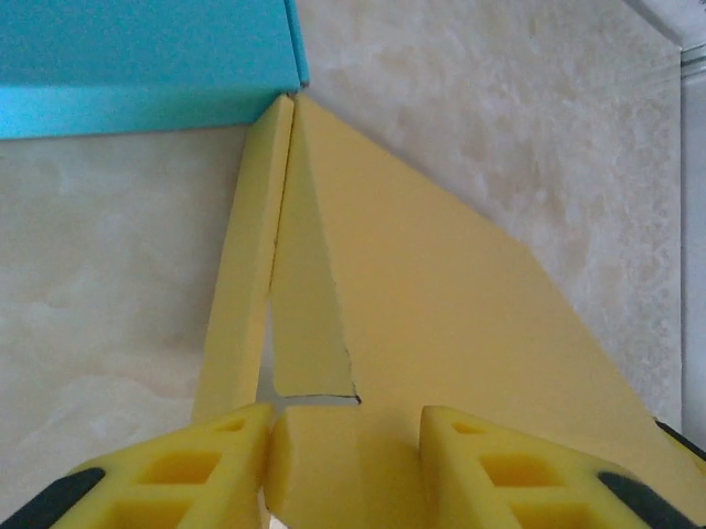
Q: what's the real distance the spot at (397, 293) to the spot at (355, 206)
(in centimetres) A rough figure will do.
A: 4
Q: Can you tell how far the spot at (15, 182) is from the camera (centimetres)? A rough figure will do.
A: 14
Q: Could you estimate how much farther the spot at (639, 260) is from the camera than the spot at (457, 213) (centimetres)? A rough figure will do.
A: 24
